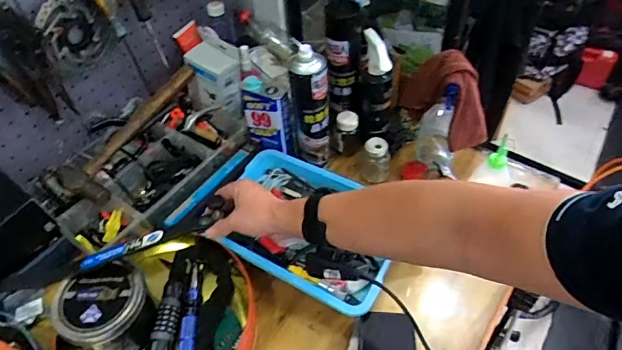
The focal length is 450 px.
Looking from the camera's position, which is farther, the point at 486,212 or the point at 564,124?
the point at 564,124

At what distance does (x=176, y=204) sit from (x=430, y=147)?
517 mm

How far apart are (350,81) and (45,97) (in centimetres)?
54.6

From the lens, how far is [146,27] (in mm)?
840

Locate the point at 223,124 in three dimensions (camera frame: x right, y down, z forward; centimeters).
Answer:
(-18.1, -10.5, 92.0)

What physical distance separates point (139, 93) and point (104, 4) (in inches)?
8.51

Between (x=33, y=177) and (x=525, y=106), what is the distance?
2.219m

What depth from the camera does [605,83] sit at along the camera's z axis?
2460 mm

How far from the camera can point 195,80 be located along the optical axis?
0.925m

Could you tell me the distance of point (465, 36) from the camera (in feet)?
4.045

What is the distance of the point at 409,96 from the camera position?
802 millimetres

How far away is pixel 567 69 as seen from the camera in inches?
93.82

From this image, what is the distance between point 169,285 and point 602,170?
53.57 inches

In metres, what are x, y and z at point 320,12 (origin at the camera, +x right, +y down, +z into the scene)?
(0.021, -0.390, 1.064)

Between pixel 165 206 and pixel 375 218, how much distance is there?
48.9 centimetres

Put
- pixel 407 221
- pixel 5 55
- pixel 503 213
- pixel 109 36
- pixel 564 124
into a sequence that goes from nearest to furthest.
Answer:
pixel 503 213, pixel 407 221, pixel 5 55, pixel 109 36, pixel 564 124

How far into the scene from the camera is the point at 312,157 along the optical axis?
34.29 inches

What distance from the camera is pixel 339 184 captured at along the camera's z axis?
0.826 meters

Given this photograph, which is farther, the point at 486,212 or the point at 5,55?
the point at 5,55

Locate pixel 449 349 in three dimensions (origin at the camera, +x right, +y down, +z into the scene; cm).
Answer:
(20.3, 25.6, 68.7)

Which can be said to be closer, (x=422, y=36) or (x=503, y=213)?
(x=503, y=213)

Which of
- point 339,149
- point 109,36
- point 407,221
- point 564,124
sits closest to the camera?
point 407,221

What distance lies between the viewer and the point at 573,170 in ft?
8.060
